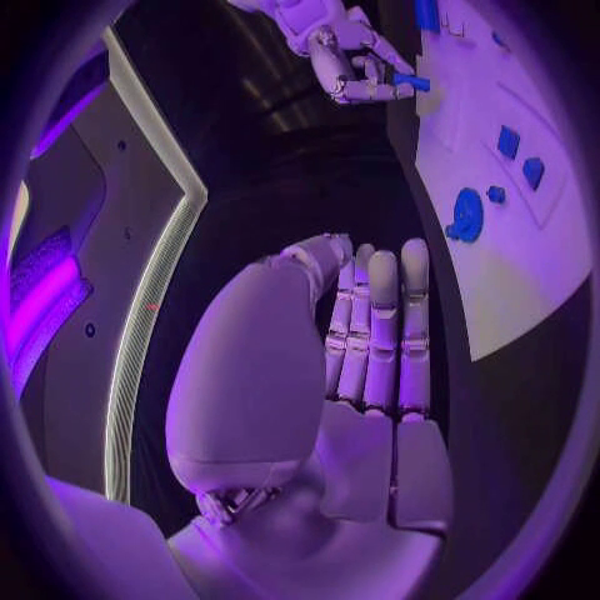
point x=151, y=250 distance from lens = 112.9 cm
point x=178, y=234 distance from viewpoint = 122.8 cm
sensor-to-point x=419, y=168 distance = 28.0 cm
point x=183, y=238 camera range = 125.5 cm
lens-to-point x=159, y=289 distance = 111.5 cm
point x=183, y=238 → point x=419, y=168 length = 164.6 cm
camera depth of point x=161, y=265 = 113.9 cm
